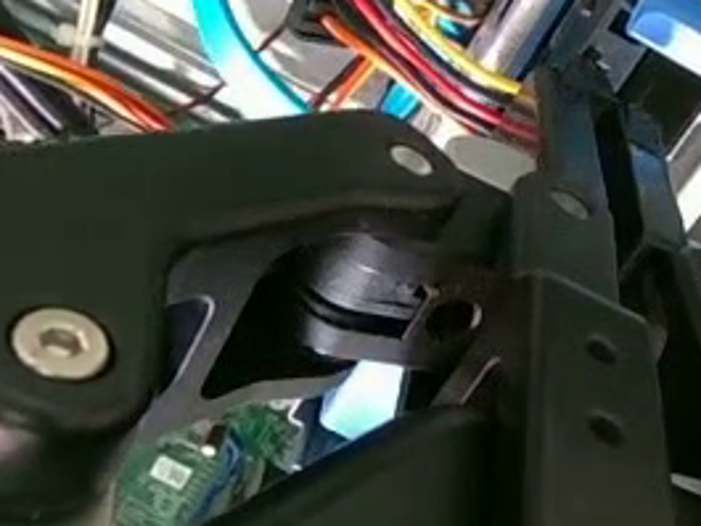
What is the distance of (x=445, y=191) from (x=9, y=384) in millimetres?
59

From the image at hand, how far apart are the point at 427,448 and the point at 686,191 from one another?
0.098 metres

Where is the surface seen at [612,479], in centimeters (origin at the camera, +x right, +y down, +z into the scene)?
(2.0, 1.6, 7.7)

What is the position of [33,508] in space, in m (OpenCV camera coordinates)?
(-0.021, 0.017, 0.075)

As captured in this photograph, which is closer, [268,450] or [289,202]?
[289,202]

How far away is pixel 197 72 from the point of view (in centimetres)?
33.7

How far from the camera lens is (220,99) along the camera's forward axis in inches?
13.30

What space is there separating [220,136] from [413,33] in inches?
2.75

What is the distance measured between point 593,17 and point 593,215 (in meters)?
0.047

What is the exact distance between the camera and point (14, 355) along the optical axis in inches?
2.92

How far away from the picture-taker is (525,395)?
84mm

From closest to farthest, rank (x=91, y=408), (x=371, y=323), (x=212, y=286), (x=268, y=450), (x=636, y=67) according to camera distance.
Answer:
(x=91, y=408), (x=212, y=286), (x=371, y=323), (x=636, y=67), (x=268, y=450)

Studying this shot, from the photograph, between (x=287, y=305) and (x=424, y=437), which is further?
(x=287, y=305)

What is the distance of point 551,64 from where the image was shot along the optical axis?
0.165 metres

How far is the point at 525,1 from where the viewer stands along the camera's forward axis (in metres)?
0.164

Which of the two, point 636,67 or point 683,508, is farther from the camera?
point 636,67

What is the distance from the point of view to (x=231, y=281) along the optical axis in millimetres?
100

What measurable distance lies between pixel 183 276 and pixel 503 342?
29mm

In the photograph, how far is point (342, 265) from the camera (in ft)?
0.374

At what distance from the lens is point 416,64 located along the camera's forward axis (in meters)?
0.163

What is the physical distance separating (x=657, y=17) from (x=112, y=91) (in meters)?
0.139

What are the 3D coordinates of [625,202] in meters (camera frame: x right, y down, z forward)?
(0.038, -0.008, 0.140)

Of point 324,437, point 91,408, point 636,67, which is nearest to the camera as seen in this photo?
point 91,408
